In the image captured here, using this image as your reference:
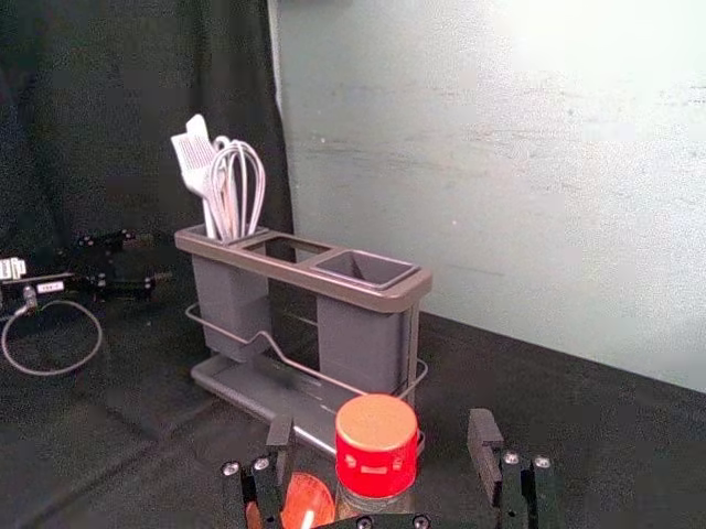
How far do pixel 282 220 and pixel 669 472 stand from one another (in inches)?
33.97

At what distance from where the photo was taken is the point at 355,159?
3.017 feet

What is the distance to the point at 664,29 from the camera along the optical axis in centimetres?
57.2

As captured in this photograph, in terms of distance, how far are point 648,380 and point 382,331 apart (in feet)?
1.085

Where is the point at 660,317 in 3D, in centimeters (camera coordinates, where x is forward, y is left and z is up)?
(68.5, -49.0, -8.4)

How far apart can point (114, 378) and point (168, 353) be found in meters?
0.060

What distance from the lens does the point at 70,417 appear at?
0.401 metres

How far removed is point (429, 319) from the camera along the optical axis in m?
0.578

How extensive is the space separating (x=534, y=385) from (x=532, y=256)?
38.2cm

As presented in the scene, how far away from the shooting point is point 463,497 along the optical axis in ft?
1.057

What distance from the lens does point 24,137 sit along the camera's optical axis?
725mm

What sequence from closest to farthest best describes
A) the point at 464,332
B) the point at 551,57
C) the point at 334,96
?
the point at 464,332, the point at 551,57, the point at 334,96

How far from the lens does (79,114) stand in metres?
0.770

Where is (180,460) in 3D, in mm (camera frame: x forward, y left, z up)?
(356, 142, -161)

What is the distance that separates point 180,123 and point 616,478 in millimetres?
898

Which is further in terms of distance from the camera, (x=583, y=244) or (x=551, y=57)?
(x=583, y=244)

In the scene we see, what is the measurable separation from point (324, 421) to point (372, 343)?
126 mm

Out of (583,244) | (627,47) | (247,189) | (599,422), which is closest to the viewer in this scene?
(599,422)

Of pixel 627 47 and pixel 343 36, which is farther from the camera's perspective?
pixel 343 36

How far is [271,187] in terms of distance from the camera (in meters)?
1.008

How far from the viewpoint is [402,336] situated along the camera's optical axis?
314mm

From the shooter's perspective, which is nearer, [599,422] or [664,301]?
[599,422]

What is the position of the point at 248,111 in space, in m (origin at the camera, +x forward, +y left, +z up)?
(0.933, 0.223, 0.332)
